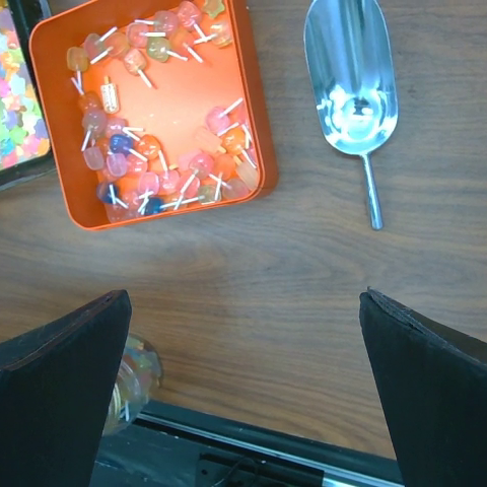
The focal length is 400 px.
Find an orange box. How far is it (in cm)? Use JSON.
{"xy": [171, 111], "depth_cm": 37.5}
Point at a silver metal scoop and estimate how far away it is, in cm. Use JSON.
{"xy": [345, 32], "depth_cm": 27.2}
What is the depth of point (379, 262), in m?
0.349
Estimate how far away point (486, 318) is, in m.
0.333
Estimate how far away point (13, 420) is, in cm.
7.7
